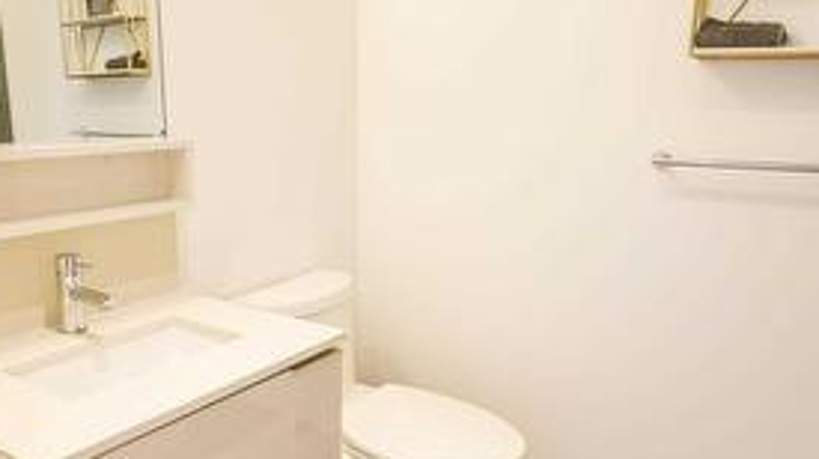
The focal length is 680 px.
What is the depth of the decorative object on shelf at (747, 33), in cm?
139.7
